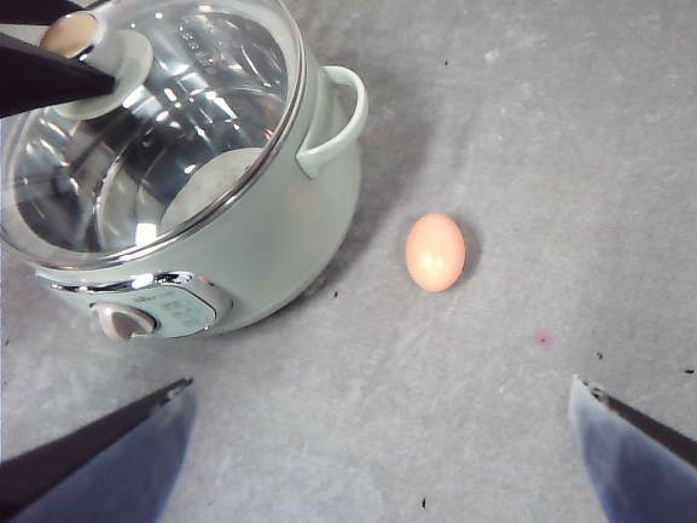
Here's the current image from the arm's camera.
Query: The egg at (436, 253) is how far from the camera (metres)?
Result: Roughly 0.373 m.
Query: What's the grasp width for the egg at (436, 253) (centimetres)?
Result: Roughly 4.2 cm.
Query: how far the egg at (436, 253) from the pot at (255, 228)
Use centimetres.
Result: Roughly 12.2 cm.
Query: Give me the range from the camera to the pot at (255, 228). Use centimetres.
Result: Roughly 32.4 cm.
